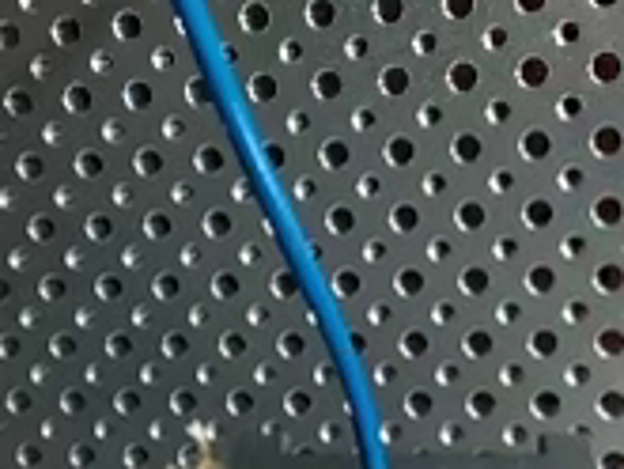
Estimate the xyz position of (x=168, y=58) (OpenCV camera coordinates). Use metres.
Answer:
(-0.043, -0.053, 0.356)

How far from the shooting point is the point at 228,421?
37.5cm

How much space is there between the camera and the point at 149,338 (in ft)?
1.235

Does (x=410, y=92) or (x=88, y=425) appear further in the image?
(x=88, y=425)

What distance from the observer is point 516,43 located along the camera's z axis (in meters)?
0.323

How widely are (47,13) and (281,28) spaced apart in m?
0.074

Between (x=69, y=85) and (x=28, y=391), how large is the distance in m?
0.106

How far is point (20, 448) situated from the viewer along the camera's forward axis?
40.1 centimetres

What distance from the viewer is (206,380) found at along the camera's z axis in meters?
0.376

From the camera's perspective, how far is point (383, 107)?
1.106ft

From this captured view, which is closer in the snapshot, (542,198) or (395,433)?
(542,198)

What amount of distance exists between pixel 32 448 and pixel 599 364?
0.654 feet

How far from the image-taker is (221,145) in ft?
1.159

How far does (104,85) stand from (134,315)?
7.4 centimetres

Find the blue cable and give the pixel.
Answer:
(262, 164)

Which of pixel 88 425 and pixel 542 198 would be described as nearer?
pixel 542 198

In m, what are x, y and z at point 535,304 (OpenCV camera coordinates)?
(0.067, 0.021, 0.337)

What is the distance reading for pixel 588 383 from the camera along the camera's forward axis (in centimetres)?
33.8
